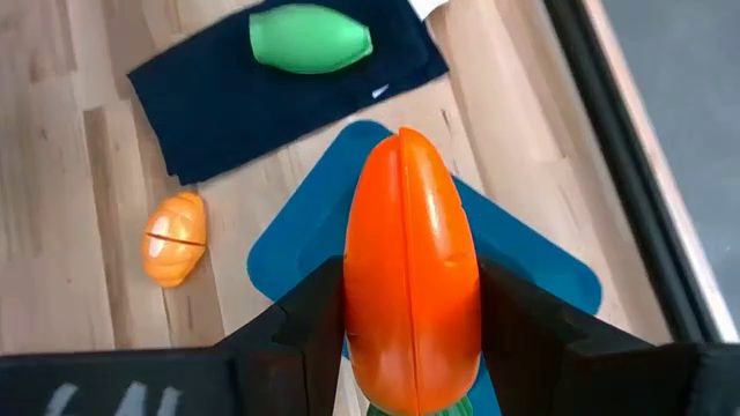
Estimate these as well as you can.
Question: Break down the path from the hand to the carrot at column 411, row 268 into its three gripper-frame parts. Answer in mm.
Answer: Head 3 mm left, 15 mm up and 24 mm back.

